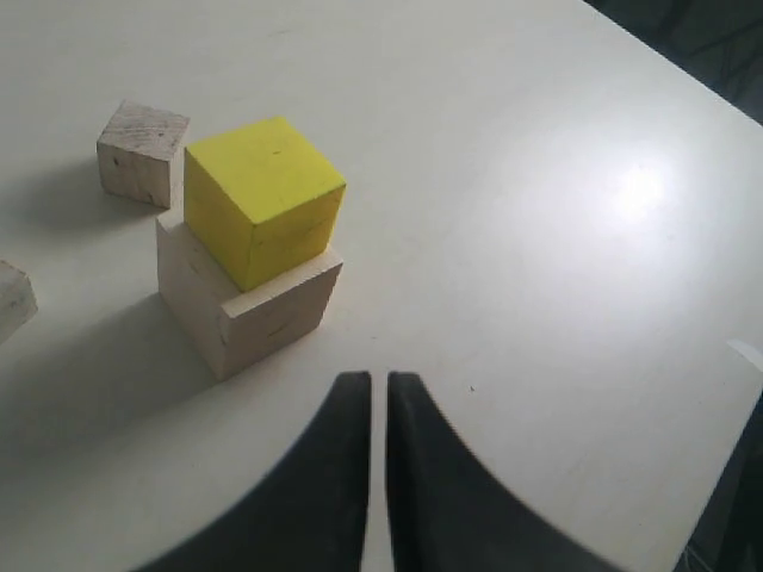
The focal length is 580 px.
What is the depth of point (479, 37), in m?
0.727
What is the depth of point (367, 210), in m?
0.498
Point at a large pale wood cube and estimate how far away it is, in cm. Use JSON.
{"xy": [256, 310], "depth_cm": 32.5}
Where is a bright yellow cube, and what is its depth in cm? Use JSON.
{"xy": [261, 201], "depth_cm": 28.7}
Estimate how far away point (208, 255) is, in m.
0.331
